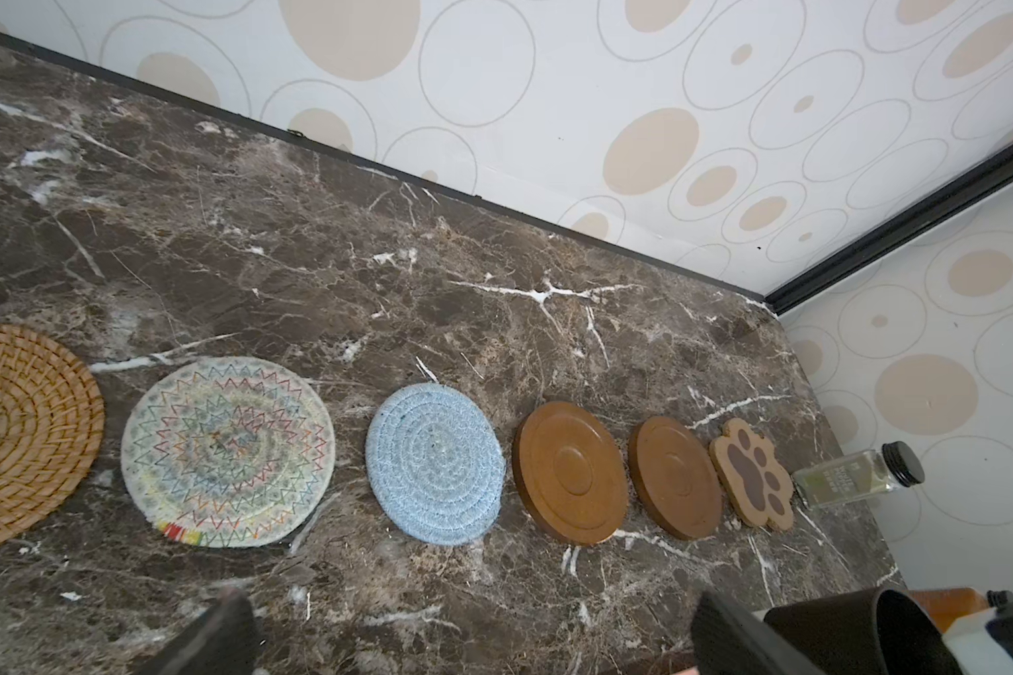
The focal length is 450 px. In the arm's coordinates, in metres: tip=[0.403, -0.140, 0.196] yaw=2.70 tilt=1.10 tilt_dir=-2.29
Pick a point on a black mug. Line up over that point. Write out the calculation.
Black mug: at (842, 648)
Where the gripper would land: (301, 656)
Offset right in the image ≈ 0.275 m
Offset up in the image ≈ 0.003 m
Image right, in the arm's axes = (cos(yaw), sin(yaw)) = (cos(2.70), sin(2.70)) = (-0.904, 0.427)
Image up, in the arm's axes = (-sin(yaw), cos(yaw)) = (-0.427, -0.904)
Move = offset right × image right + offset up × image up = 0.275 × (-0.904, 0.427) + 0.003 × (-0.427, -0.904) = (-0.250, 0.115) m
New position = tip + move = (0.403, -0.140) + (-0.250, 0.115) = (0.153, -0.025) m
Distance to move = √((-0.250)² + 0.115²) = 0.275 m
Lined up already (within 0.02 m)? 0.275 ≥ 0.02, so no
